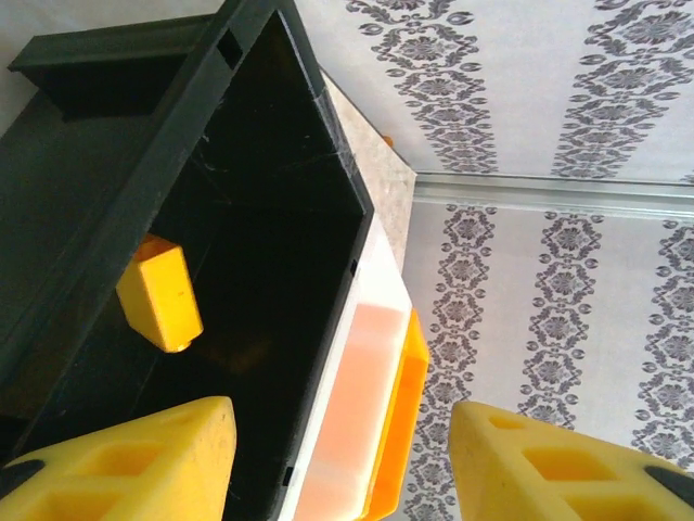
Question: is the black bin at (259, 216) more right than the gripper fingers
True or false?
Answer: False.

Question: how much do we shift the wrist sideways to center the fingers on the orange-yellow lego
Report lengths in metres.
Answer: Left 0.063 meters.

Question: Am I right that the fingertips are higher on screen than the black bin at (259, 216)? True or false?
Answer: False.

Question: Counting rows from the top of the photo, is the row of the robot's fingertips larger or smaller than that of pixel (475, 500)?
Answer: Smaller.

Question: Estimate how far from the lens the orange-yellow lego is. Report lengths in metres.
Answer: 0.146 meters.

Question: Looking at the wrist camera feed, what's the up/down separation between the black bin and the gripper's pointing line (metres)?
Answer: Up 0.001 meters.

